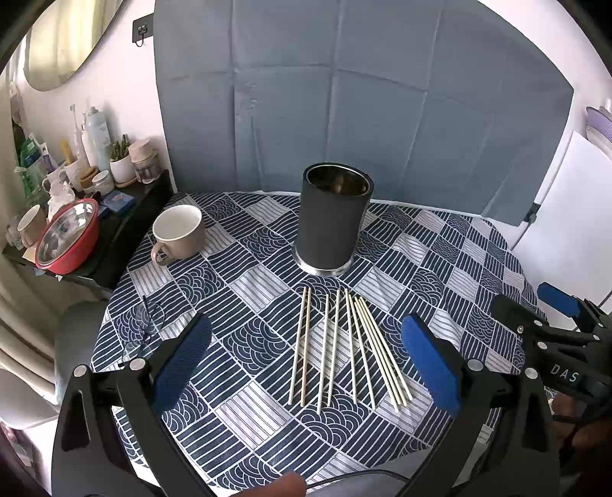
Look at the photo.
<question>From the camera, how far is the point at (427, 221)?
(A) 30.3 cm
(B) 56.7 cm</question>
<answer>B</answer>
<question>Is the distance from the camera to the point at (314, 446) greater than the distance to the point at (482, 328)?
(A) Yes
(B) No</question>
<answer>B</answer>
<question>In this picture, how far from the camera is the point at (387, 222)?
(A) 54.1 cm
(B) 33.2 cm</question>
<answer>A</answer>
<question>Depth reading at the point at (350, 109)?
(A) 29.3 cm
(B) 20.4 cm
(C) 42.0 cm</question>
<answer>C</answer>
<question>At what distance from the camera does the point at (477, 138) appear?
(A) 88.8 cm
(B) 61.8 cm
(C) 127.8 cm
(D) 42.9 cm</question>
<answer>D</answer>
<question>From the viewpoint of this shot, is the point at (325, 338) under 70 cm away?
(A) Yes
(B) No</question>
<answer>A</answer>
